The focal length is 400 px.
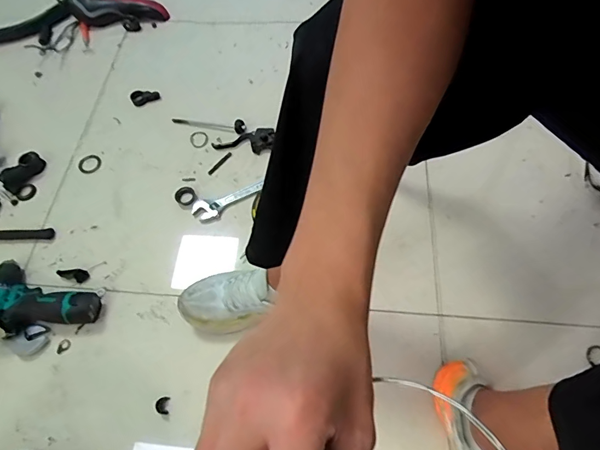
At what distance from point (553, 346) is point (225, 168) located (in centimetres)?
70.8

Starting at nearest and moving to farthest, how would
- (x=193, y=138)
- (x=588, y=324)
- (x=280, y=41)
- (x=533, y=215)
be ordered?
(x=588, y=324)
(x=533, y=215)
(x=193, y=138)
(x=280, y=41)

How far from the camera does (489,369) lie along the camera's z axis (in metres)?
0.675

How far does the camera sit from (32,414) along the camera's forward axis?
0.651 m

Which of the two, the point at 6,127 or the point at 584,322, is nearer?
the point at 584,322

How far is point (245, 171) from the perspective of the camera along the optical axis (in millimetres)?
868

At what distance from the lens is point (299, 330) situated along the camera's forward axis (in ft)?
0.641

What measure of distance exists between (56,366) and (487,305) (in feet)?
2.573

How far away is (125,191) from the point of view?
85.4cm

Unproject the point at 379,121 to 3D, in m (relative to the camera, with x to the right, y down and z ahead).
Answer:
(0.044, -0.058, 0.225)

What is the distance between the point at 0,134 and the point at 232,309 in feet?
2.559

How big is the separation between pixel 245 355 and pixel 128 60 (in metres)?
1.100

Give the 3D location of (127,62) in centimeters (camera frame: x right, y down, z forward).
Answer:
(-46.7, -44.0, 106.6)

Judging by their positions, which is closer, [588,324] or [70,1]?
[588,324]

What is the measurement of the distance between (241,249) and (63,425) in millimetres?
415

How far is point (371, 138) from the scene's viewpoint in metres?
0.224

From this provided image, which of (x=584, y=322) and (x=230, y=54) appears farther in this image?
(x=230, y=54)

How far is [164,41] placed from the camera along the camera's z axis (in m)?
1.142

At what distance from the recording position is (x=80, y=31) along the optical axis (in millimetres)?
1088

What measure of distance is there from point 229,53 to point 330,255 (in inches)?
40.18

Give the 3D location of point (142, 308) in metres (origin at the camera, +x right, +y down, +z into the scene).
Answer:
(-0.294, 0.155, 0.733)

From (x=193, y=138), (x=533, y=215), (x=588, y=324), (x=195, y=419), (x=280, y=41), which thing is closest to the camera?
(x=195, y=419)

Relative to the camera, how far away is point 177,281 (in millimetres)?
745
